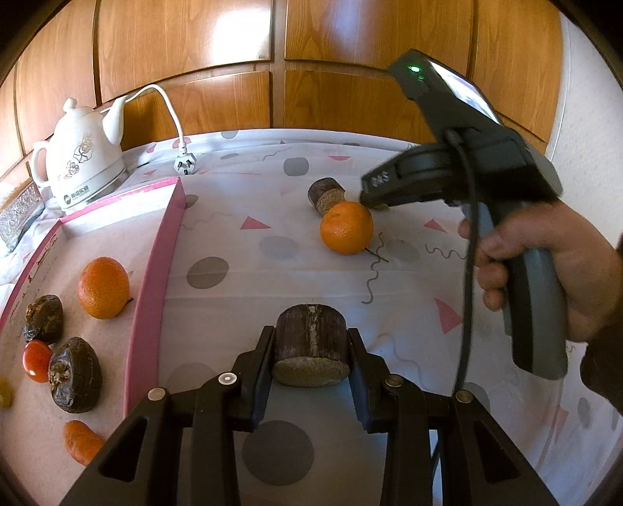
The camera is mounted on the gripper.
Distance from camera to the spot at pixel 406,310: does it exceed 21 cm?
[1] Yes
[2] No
[2]
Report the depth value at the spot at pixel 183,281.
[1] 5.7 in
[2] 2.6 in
[1]
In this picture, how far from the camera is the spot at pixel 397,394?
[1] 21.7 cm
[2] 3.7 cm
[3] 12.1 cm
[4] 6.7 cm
[4]
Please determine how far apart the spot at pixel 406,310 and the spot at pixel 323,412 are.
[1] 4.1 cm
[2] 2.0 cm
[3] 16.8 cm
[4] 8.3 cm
[4]
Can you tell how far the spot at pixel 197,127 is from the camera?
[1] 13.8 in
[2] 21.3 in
[1]
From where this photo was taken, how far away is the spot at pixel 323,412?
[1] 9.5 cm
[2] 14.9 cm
[1]
